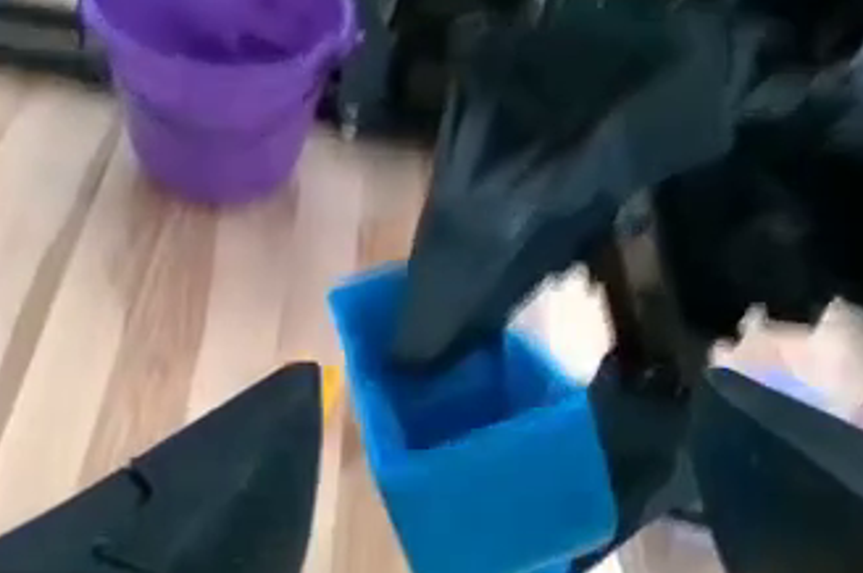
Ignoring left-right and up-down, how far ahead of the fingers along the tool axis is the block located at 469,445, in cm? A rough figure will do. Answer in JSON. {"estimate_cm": 1}
